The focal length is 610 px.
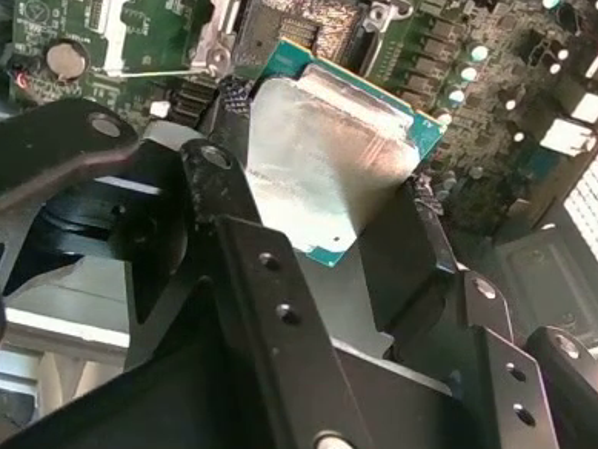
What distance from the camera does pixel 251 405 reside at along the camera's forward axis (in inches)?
2.67

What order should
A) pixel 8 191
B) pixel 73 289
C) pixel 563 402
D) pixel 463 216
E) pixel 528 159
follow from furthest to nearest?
pixel 463 216 → pixel 528 159 → pixel 73 289 → pixel 563 402 → pixel 8 191

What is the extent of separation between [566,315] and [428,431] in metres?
0.235

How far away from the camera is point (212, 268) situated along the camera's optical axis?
8.6cm

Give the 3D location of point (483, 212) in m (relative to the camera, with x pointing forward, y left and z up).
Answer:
(0.385, -0.115, 0.007)

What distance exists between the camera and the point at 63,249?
0.106 m

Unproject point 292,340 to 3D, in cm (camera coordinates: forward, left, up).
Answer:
(7.3, 0.1, -1.4)

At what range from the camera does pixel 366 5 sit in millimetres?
302

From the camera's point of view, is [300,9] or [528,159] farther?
[528,159]

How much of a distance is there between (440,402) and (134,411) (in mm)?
43

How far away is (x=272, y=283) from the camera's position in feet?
0.265

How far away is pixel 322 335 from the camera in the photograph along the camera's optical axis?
3.03 inches

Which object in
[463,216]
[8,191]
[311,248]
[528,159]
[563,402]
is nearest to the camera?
[8,191]

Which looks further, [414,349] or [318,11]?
[318,11]

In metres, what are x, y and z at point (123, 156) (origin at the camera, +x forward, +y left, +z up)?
(0.099, 0.029, 0.011)

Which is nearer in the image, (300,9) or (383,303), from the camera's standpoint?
(383,303)

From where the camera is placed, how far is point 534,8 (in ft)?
1.006

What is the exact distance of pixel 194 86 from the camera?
1.079ft

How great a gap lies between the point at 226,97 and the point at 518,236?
0.881 feet

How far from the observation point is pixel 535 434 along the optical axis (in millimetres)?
82

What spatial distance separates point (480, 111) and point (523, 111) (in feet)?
0.077

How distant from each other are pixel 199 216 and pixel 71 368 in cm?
38.3

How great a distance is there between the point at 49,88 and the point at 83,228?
0.258m
